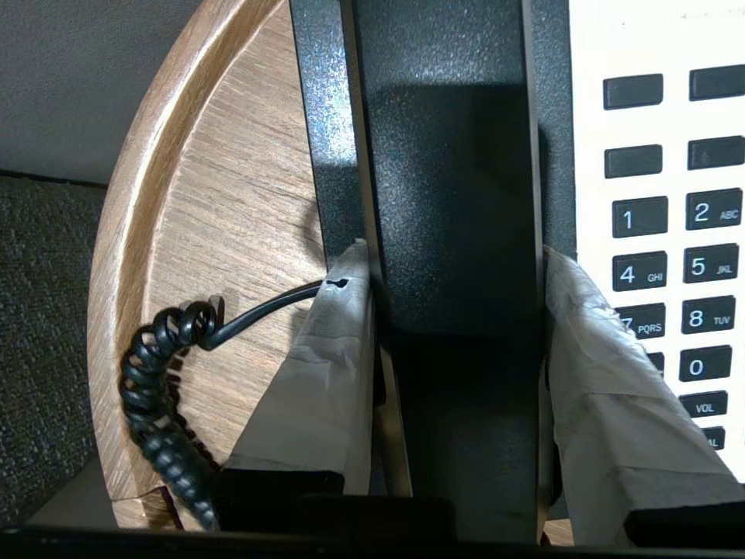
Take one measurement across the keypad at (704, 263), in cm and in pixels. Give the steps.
Actual size ≈ 1.5 cm
Opposite edges: (684, 266), (737, 260)
Size in pixels = sqrt((737 - 684)^2 + (266 - 260)^2) = 53 px
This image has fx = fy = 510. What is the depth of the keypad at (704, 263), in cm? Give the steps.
Depth = focal length * actual size / size in pixels = 510 * 1.5 / 53 = 14.4 cm
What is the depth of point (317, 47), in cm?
14.0
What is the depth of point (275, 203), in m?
0.189
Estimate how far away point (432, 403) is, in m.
0.092
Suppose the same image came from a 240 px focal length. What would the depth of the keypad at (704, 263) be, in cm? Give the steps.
Depth = focal length * actual size / size in pixels = 240 * 1.5 / 53 = 6.8 cm
